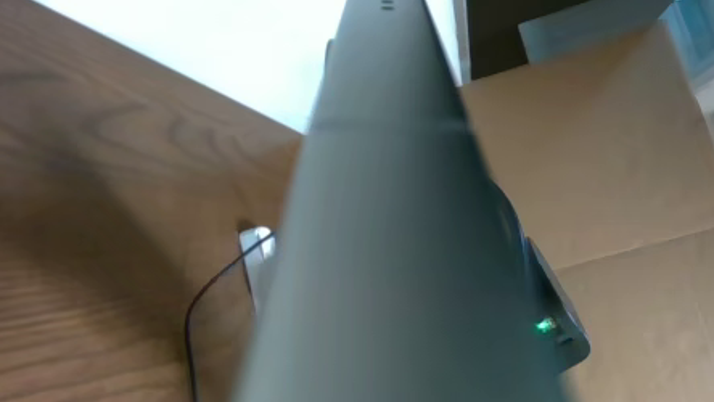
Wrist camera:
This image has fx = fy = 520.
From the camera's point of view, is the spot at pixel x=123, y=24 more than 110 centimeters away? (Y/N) N.
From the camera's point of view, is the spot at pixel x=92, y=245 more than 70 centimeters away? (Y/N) N.
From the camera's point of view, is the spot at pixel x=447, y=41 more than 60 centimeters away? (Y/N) Y.
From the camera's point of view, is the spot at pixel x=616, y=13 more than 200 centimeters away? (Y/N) N.
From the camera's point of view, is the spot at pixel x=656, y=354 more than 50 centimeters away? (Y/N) Y.
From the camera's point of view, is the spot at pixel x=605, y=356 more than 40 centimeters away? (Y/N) Y.
